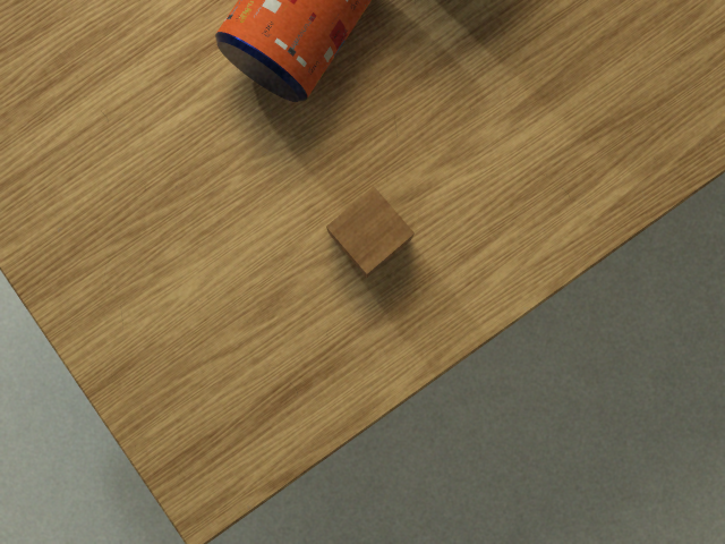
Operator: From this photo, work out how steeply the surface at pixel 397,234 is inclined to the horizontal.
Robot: 0 deg
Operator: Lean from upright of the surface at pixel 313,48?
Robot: 39 deg
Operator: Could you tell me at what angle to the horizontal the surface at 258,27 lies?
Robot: 7 deg
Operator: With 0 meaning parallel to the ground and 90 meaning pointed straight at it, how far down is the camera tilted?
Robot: 86 deg
